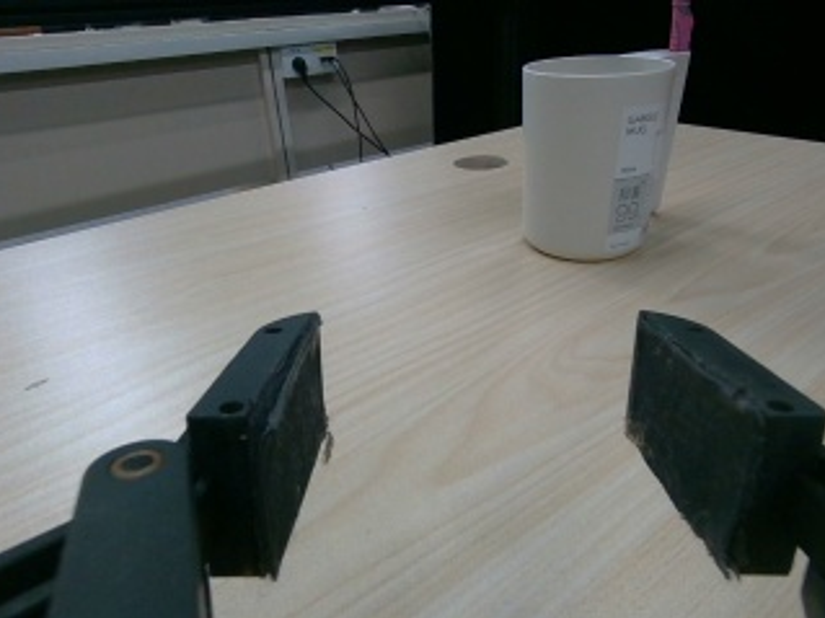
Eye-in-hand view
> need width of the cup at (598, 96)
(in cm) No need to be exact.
About 7 cm across.
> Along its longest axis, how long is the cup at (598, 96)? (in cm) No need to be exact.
Maybe 11 cm.
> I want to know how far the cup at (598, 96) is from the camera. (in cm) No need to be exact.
Estimated at 26 cm.
